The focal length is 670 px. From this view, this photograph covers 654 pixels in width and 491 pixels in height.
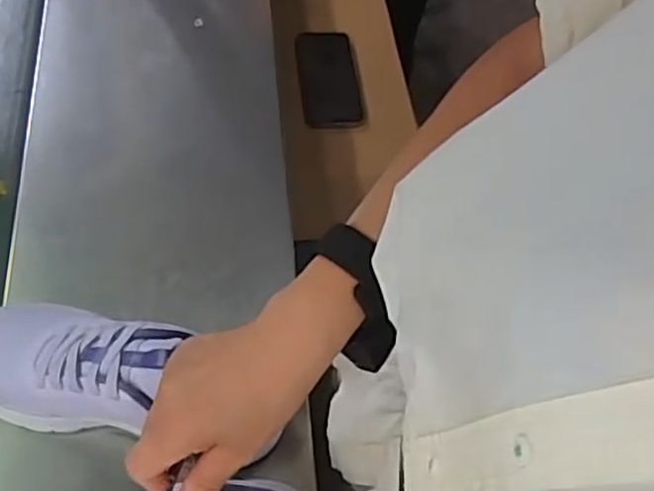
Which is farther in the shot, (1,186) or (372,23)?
(372,23)

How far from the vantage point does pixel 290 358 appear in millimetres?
375

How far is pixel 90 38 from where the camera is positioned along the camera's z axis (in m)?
0.71

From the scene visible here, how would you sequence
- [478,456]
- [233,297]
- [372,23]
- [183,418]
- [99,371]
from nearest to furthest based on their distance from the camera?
[478,456] → [183,418] → [99,371] → [233,297] → [372,23]

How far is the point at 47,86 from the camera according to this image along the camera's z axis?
676 mm

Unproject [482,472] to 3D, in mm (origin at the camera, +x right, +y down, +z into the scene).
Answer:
(60, 90, 283)

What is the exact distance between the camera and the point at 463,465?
0.30 meters

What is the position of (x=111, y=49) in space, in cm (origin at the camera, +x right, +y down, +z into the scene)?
(-23.9, -21.7, 70.9)

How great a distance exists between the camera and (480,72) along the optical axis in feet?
1.26

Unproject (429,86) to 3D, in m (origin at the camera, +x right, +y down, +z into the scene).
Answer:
(0.250, -0.403, 1.723)

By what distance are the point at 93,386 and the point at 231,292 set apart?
0.638 feet

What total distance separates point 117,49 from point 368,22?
1.330 ft

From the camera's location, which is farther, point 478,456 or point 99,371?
point 99,371

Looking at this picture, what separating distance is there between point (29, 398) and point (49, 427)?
46 millimetres

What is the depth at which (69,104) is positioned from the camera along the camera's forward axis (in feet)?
2.24

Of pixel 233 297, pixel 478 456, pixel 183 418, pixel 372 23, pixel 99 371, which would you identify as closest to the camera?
pixel 478 456

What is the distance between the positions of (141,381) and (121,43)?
1.388ft

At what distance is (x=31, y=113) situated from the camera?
670mm

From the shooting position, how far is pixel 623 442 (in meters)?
0.22

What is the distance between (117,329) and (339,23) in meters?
0.64

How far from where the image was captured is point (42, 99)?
672mm

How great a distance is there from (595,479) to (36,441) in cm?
43.4

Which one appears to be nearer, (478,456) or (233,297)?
(478,456)
